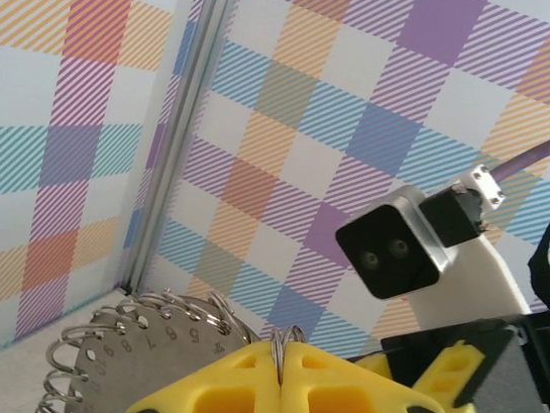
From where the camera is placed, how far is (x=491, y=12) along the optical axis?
529 millimetres

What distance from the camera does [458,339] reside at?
14.3cm

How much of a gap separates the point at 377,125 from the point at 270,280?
13.17 inches

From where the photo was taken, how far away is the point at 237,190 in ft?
2.384

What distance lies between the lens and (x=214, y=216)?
0.757 metres

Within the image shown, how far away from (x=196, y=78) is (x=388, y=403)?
0.687m

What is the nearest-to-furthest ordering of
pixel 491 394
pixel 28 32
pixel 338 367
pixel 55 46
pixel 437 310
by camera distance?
pixel 338 367
pixel 491 394
pixel 437 310
pixel 28 32
pixel 55 46

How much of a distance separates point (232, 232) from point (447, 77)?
0.442 metres

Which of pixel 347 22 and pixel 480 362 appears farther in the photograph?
pixel 347 22

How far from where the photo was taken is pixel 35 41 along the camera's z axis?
0.433 meters

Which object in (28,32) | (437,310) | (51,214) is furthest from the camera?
(51,214)

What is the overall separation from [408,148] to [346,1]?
23.9 cm

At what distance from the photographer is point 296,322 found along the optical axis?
2.412 feet

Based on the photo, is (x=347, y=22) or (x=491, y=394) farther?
(x=347, y=22)

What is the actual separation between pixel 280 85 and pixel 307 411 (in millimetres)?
641

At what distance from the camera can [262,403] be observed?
0.065 m

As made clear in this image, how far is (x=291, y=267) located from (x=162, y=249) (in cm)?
28.0

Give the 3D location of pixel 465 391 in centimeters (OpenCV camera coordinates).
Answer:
(5.4, 5.3, 11.0)

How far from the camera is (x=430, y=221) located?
167mm

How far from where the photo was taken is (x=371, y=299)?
0.672 metres

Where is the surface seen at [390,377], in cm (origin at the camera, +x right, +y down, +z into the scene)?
(4.8, 7.0, 16.1)

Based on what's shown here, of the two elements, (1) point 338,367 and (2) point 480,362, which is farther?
(2) point 480,362

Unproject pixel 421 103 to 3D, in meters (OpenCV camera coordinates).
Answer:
(0.216, -0.152, 0.585)
